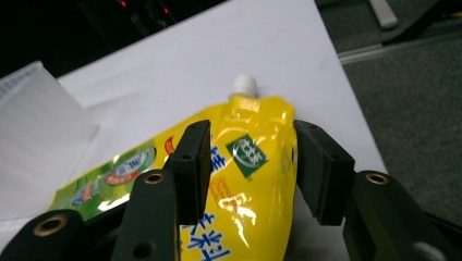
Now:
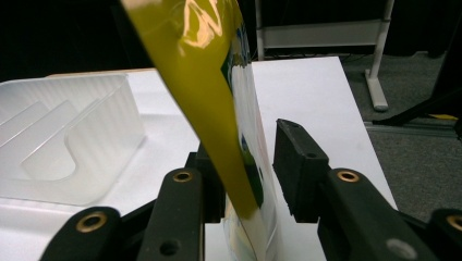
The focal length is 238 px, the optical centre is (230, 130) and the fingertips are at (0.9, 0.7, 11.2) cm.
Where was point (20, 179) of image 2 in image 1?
out of view
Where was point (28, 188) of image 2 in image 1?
out of view
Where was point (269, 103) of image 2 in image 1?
[222, 49]
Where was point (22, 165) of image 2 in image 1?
out of view
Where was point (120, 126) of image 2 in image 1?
[52, 124]
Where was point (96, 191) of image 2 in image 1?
[38, 199]
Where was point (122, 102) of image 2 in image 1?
[46, 99]
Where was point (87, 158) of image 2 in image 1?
[10, 167]
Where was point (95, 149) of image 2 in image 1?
[20, 156]
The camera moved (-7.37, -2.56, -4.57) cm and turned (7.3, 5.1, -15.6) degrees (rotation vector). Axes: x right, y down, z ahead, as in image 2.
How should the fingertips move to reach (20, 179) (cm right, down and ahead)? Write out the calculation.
Match in image 1: out of view, so can't triangulate
Estimated depth ~ 22.5 cm
Right of the camera ~ -20.1 cm
Down from the camera ~ 4.8 cm
From the fingertips = (right, down, depth) - fingertips = (-20.1, 4.8, 22.5) - (0.9, 0.7, 11.2) = (-21.0, 4.1, 11.3) cm
Would the fingertips close on that exact spot? no
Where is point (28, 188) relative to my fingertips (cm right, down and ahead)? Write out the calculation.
Match in image 1: out of view, so can't triangulate
Estimated depth ~ 23.8 cm
Right of the camera ~ -20.4 cm
Down from the camera ~ 5.9 cm
From the fingertips = (right, down, depth) - fingertips = (-20.4, 5.9, 23.8) - (0.9, 0.7, 11.2) = (-21.3, 5.2, 12.6) cm
Would the fingertips close on that exact spot? no
